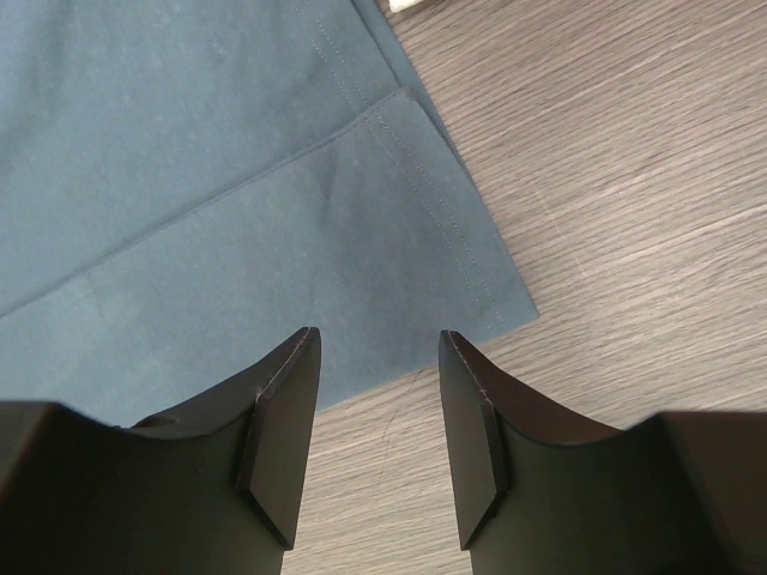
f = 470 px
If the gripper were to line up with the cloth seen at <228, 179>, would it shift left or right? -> Left, as far as I can tell.
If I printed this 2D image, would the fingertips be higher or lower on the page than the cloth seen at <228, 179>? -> In the 2D image, the fingertips appear lower than the cloth seen at <228, 179>.
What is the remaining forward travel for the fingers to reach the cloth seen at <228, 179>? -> Roughly 98 millimetres.
